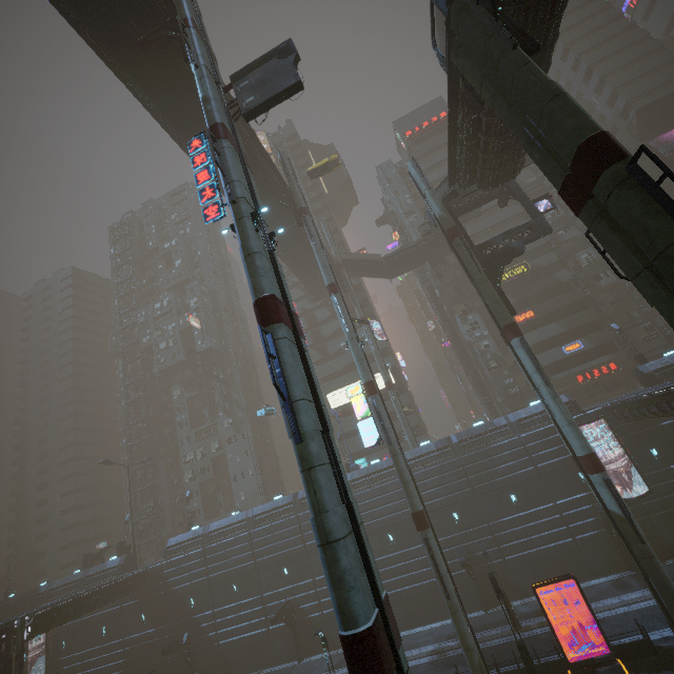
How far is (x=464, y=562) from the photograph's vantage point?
27.4 meters

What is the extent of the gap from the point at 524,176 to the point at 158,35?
52.6 m

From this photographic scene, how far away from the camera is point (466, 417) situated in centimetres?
7975

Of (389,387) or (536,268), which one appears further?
(536,268)

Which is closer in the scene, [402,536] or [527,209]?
[527,209]

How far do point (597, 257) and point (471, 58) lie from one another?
45553mm

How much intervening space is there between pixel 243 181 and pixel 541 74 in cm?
1069

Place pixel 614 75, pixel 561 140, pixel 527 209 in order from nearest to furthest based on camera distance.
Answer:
1. pixel 561 140
2. pixel 527 209
3. pixel 614 75

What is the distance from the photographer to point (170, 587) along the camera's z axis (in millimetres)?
37969

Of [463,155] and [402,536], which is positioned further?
[402,536]

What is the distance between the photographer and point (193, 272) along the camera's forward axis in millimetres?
71188

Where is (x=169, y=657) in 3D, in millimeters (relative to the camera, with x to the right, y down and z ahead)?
(-17835, 34048, 35781)

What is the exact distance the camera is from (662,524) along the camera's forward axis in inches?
1077

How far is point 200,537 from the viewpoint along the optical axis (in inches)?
1540

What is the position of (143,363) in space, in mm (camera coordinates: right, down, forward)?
(-37381, 5195, 65188)

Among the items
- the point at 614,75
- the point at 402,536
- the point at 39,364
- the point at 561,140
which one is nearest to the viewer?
the point at 561,140

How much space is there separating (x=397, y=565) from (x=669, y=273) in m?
33.3

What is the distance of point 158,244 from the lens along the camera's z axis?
246 feet

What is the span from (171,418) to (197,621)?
3394cm

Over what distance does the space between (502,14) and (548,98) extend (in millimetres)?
5434

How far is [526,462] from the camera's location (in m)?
31.2

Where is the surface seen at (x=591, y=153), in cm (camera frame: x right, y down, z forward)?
(687, -496, 910)

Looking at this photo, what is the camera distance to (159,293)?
237 feet
